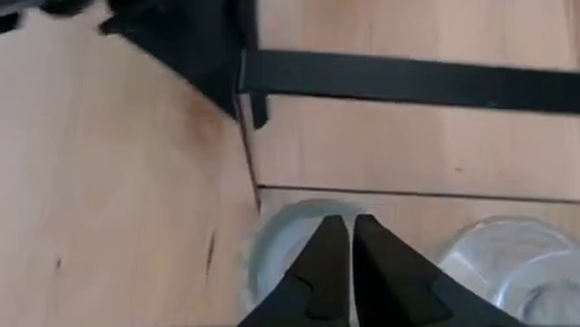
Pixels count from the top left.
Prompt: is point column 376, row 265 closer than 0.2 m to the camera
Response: Yes.

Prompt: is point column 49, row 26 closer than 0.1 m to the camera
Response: No.

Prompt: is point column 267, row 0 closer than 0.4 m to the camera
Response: Yes.

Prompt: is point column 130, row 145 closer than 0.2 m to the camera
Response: No.

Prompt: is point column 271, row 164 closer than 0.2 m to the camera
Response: No.

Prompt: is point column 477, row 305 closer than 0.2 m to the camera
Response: Yes.

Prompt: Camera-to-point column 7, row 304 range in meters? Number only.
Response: 0.251

